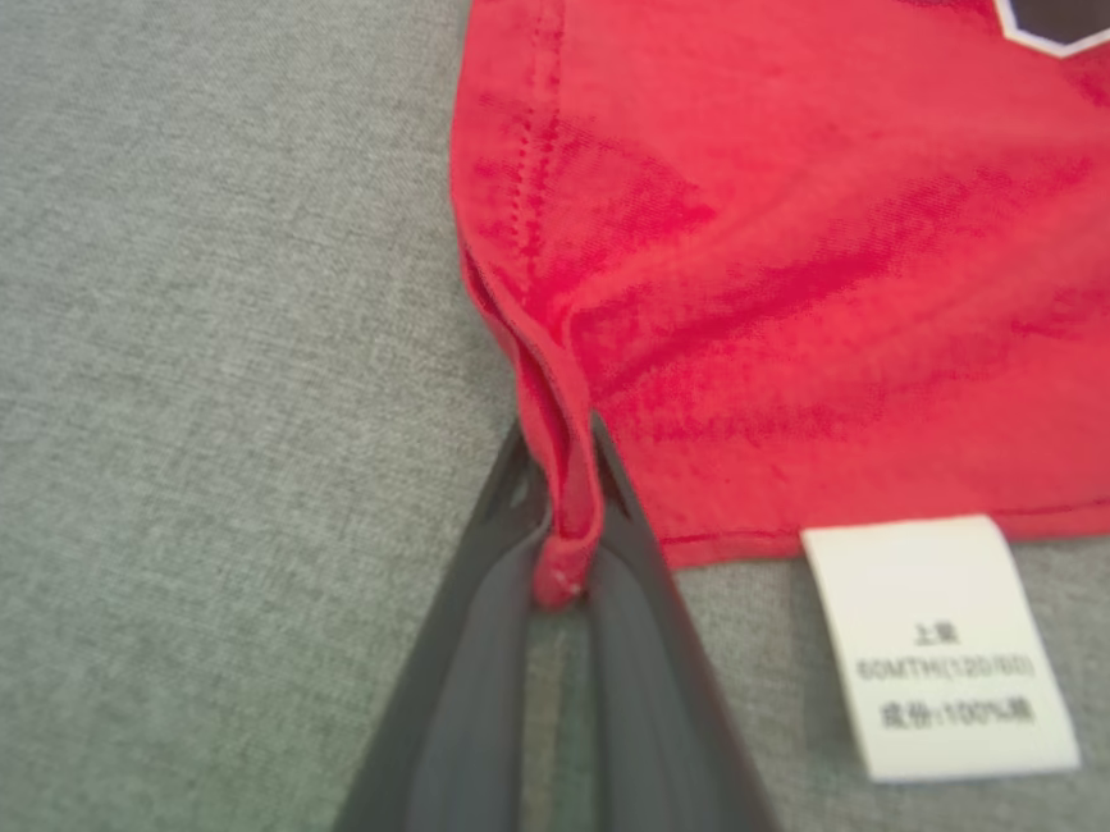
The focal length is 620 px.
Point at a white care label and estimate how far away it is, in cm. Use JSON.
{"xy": [957, 708], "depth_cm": 7.5}
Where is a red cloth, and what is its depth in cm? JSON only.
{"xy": [923, 263], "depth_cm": 11.5}
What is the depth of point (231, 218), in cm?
11.5
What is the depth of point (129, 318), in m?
0.10
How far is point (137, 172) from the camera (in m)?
0.12
